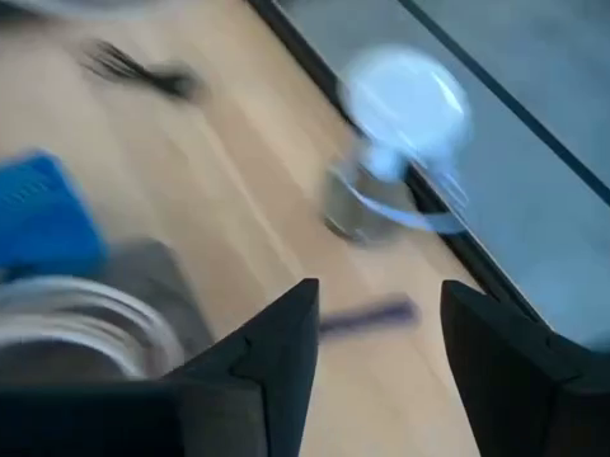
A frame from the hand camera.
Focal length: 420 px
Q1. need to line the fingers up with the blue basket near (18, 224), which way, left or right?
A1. left

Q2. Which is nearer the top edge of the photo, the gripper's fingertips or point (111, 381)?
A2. the gripper's fingertips

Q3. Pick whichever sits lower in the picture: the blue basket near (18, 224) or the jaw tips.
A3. the jaw tips

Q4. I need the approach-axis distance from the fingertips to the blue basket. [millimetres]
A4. about 258 millimetres

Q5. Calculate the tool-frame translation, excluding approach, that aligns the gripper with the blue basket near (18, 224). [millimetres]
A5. left: 312 millimetres; down: 75 millimetres

